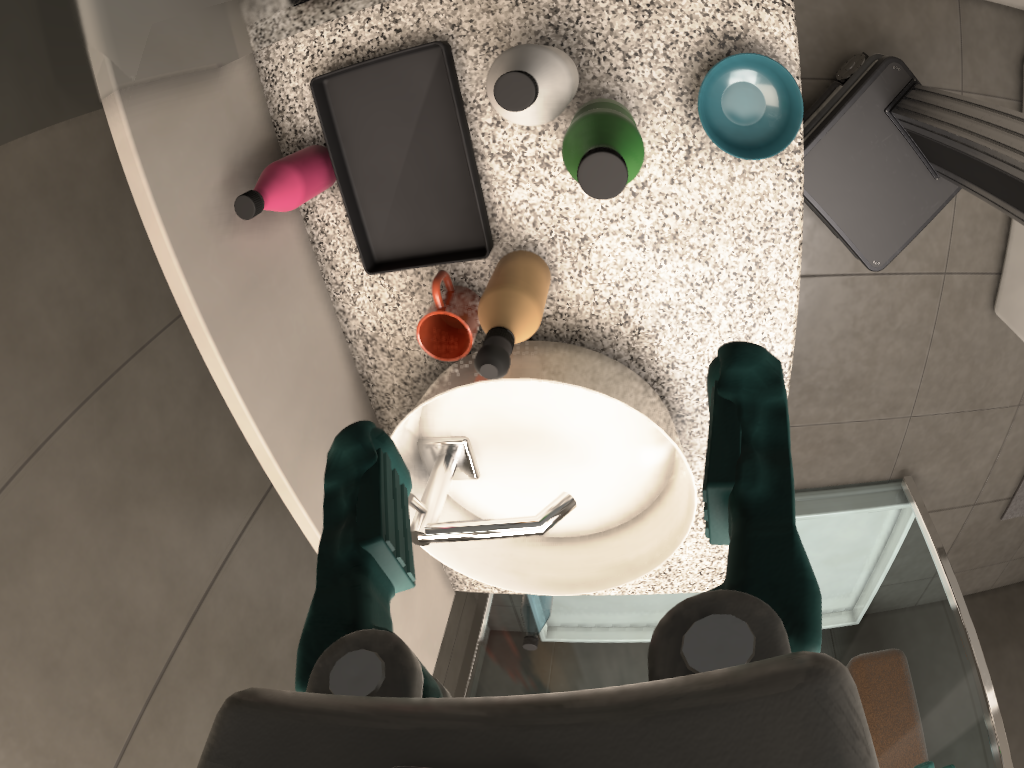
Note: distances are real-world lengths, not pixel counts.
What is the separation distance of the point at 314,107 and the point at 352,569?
0.691m

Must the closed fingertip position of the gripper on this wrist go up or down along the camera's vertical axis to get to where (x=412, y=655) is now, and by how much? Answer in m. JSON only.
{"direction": "down", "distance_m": 0.031}

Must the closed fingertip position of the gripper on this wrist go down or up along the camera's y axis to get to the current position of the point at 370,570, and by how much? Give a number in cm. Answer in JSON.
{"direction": "down", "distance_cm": 2.6}

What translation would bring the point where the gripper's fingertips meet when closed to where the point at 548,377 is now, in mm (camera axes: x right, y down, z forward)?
(36, -16, 525)

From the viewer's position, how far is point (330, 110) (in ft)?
1.965

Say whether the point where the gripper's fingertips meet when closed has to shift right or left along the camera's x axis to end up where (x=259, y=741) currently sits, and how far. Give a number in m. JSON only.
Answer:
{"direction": "left", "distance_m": 0.036}

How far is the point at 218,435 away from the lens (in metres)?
1.085

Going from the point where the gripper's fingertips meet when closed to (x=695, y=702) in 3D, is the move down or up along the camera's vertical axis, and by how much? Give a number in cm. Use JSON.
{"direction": "down", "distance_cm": 2.0}

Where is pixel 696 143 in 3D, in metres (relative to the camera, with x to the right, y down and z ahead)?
(0.220, -0.286, 0.564)

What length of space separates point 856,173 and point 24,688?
1973mm

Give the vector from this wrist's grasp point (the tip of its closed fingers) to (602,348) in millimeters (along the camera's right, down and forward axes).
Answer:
(121, -59, 630)

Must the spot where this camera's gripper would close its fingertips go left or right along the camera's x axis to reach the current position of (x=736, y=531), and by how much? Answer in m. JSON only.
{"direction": "right", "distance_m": 0.025}

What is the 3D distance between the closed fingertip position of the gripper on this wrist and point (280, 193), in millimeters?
553

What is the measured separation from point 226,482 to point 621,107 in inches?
43.53

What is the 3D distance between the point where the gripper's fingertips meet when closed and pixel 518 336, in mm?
462

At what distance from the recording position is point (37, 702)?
0.514m

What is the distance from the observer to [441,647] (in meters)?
2.225

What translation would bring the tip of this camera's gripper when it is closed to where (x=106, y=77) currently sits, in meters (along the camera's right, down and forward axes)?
(-0.346, -0.264, 0.178)

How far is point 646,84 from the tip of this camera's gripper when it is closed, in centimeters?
56.3

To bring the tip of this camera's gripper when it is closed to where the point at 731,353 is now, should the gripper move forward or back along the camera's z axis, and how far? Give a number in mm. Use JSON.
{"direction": "back", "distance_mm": 22}
